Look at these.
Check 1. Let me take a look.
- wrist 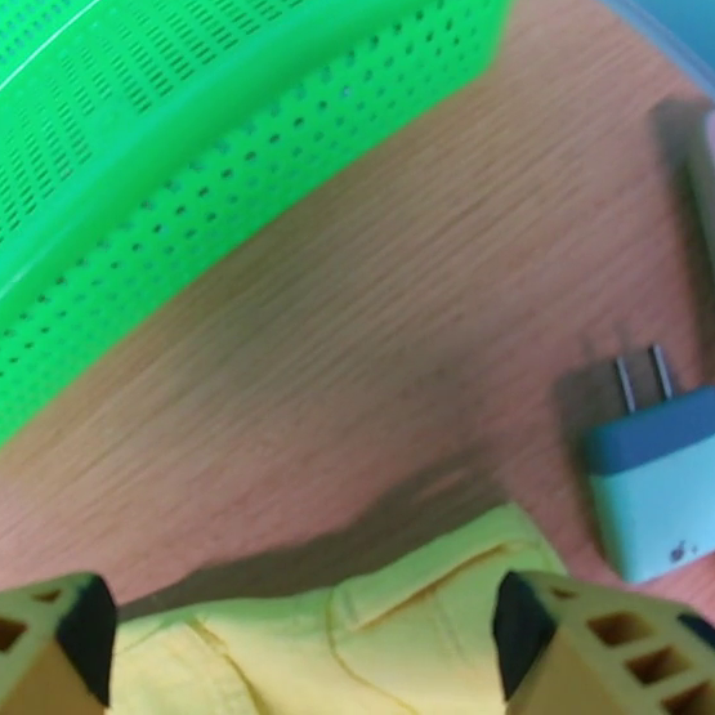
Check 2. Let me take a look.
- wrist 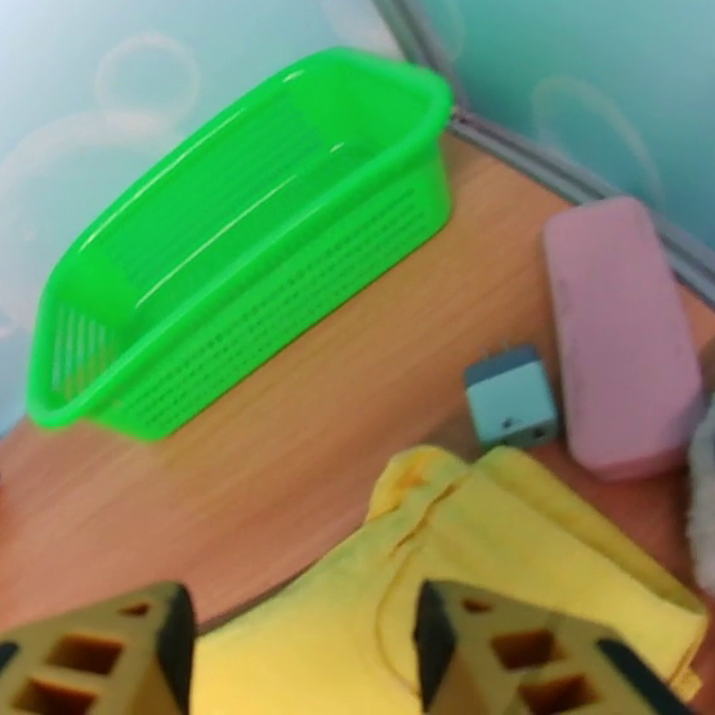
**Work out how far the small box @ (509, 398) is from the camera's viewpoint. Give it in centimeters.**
24.2 cm

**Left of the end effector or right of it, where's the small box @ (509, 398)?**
Right

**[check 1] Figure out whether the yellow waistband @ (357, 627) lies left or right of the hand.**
Right

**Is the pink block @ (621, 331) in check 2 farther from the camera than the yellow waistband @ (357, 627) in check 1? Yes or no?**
Yes

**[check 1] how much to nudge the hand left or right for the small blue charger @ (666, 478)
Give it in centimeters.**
Right: 8.9 cm

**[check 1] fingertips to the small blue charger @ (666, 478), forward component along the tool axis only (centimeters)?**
2.3 cm

